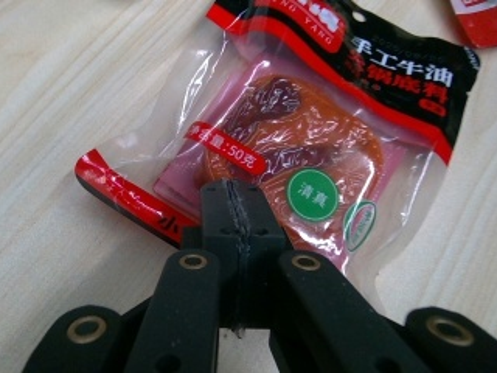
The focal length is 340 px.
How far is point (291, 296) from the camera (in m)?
0.064
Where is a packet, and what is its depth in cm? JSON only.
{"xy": [309, 108], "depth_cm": 11.6}
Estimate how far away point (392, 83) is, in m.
0.139
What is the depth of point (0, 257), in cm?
11.6
